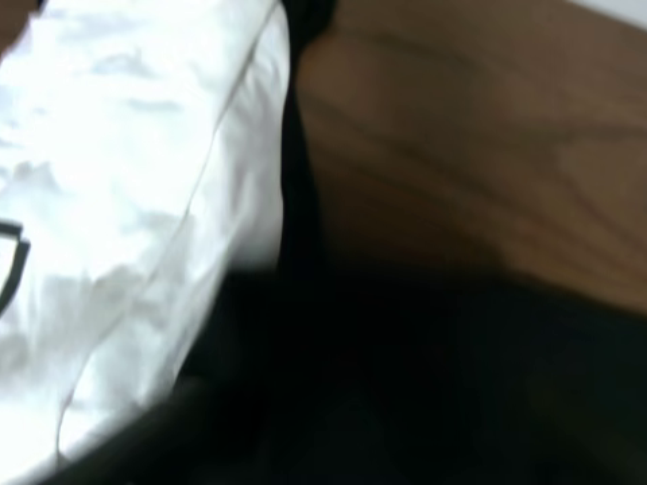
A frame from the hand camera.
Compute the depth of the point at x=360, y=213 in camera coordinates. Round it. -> 23 cm, roughly.
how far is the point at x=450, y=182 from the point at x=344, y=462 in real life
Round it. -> I'd say 15 cm.
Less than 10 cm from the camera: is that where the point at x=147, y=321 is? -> no
